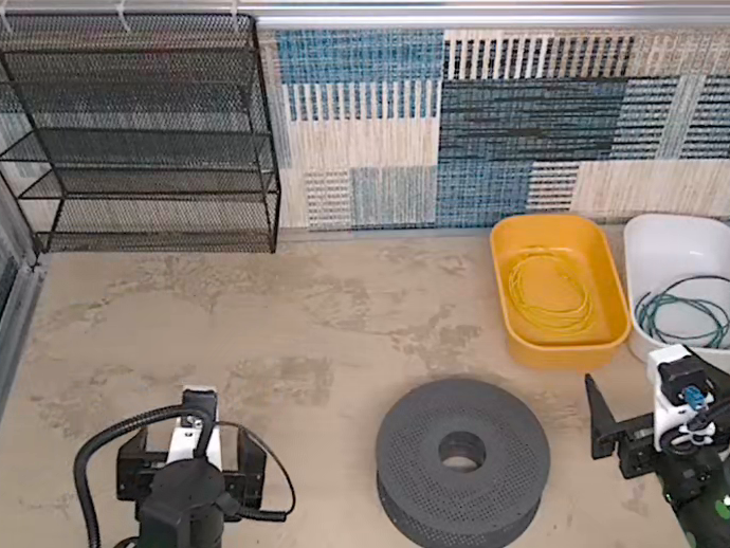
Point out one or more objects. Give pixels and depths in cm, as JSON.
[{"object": "green cable", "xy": [695, 311], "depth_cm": 113.6}]
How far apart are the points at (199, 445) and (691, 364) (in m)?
0.473
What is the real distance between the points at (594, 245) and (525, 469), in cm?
40.6
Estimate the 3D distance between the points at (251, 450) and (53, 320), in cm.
49.7
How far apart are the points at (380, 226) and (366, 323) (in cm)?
20.3
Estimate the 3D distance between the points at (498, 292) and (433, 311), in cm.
10.7
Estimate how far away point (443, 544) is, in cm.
91.5
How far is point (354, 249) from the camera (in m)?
1.235
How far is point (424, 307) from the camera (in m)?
1.151
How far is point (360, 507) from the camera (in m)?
0.937
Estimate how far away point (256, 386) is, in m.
1.060
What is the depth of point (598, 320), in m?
1.118
